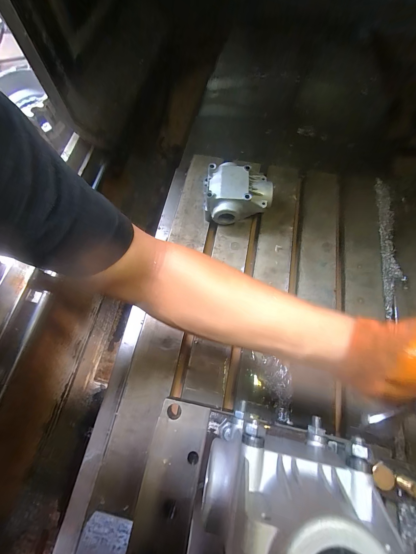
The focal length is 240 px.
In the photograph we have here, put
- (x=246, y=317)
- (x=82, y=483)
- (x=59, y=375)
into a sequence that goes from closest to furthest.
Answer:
(x=246, y=317)
(x=82, y=483)
(x=59, y=375)

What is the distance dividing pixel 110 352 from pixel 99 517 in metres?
0.51

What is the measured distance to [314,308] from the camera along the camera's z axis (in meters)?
0.23

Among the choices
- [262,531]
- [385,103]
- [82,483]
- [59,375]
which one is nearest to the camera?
[262,531]

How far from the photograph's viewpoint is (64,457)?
0.83m

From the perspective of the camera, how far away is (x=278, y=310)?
0.24m

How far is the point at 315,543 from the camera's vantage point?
12.1cm

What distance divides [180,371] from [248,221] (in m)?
0.37

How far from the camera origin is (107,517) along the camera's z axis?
64.3 cm

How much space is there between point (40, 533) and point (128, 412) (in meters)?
0.75

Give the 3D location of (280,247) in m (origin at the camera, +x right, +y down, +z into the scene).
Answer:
(0.167, -0.069, 0.554)

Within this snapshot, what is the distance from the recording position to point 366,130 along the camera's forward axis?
1195mm

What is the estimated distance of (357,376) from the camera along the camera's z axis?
0.672ft

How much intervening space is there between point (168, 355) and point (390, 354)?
376 millimetres

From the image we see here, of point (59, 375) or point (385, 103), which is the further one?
point (385, 103)

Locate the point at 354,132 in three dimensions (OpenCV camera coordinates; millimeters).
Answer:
(741, -731, 1214)

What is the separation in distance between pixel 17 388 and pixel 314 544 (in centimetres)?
98.0

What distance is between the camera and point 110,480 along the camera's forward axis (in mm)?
405

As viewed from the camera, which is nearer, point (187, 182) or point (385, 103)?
point (187, 182)

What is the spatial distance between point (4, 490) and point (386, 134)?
2096 mm

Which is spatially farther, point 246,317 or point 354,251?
point 354,251

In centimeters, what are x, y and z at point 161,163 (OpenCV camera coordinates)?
(-26.2, -63.6, 134.2)

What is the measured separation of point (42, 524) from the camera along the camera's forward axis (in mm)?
764
